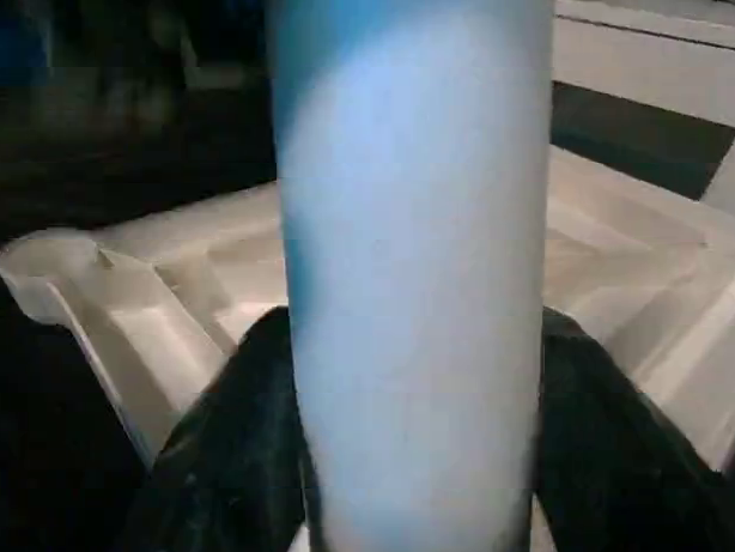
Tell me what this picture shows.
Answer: A pale, bluish-white cylinder stands upright between two black gripper fingers, with a whitish molded plastic piece behind it.
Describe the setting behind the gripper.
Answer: A pale, ribbed plastic structure sits against dark surroundings.
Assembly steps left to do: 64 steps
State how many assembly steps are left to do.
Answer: 64 steps
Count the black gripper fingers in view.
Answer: Two fingers
How far away does the surface at <390, 297> sit from the point where this was shot? In centimeters, please. Reply in plain English.
Answer: The surface at <390, 297> sits about 6.5 cm away.
